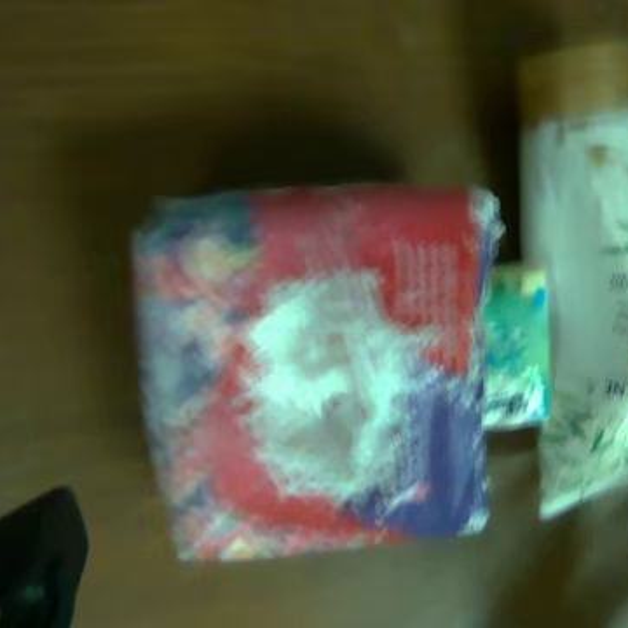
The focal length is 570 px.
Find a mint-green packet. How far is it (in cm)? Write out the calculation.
Position in the image: (518, 330)
Endpoints: (516, 266), (516, 428)
Span in pixels = 428 - 266 = 162 px
Actual span ≈ 7.5 cm
Distance = focal length * actual span / span in pixels = 570 * 7.5 / 162 = 26.4 cm
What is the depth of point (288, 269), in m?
0.19
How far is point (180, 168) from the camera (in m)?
0.23
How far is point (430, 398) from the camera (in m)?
0.21
